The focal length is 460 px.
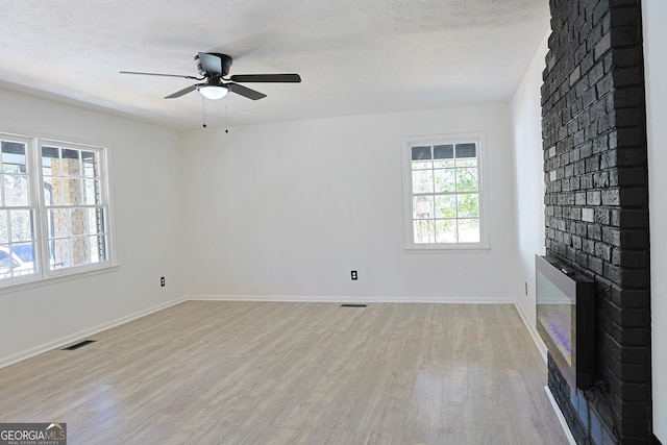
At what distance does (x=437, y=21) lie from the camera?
2.96m

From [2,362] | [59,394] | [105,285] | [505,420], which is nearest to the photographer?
[505,420]

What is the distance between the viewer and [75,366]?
395 cm

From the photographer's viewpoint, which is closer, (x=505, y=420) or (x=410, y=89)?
(x=505, y=420)

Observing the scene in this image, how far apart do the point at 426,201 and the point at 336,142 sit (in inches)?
56.5

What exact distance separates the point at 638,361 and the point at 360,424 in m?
1.61

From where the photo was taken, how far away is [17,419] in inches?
115

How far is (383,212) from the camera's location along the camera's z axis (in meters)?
6.09

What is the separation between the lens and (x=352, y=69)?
3945 mm

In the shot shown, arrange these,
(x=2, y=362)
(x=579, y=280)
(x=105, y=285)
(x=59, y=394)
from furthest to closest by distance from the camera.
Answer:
(x=105, y=285), (x=2, y=362), (x=59, y=394), (x=579, y=280)

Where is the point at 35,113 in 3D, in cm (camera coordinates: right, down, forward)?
(-289, -106, 450)

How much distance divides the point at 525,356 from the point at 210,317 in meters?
3.57

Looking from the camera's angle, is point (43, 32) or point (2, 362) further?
point (2, 362)

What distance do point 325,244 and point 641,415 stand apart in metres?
4.88

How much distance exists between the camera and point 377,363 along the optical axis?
147 inches

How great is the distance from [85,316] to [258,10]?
3900mm

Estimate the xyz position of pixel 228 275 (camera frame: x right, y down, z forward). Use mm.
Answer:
(-1511, 767, 6688)

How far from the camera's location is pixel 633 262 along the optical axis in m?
1.56

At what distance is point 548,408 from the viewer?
9.26ft

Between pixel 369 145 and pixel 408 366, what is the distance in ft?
10.7

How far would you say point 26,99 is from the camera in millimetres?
4398

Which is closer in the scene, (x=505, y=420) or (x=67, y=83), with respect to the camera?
(x=505, y=420)

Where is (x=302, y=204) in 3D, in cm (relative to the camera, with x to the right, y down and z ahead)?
(-42, -24, 636)
